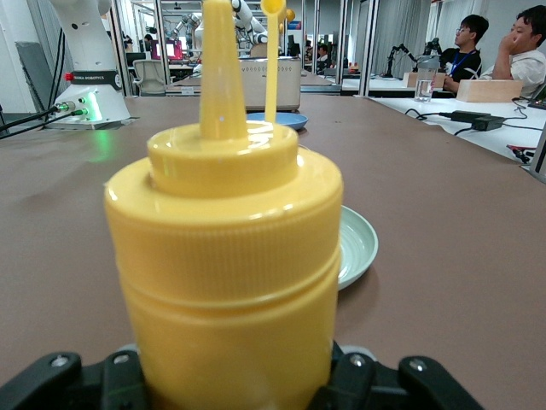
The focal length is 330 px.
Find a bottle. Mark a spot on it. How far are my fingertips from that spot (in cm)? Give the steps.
Where the fingertips would meet: pixel (253, 326), depth: about 16.4 cm
Bottle: pixel (226, 256), depth: about 7.3 cm
Forward = object depth - fingertip depth = 7.3 - 16.4 = -9.1 cm
Right of the fingertips: about 0.0 cm
Down from the fingertips: about -4.9 cm
Total distance = sqrt(forward^2 + right^2 + down^2) = sqrt((-9.1)^2 + 0.0^2 + (-4.9)^2) = 10.3 cm
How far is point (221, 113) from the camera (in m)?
0.08
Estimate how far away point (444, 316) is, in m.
0.27
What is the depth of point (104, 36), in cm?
91.6
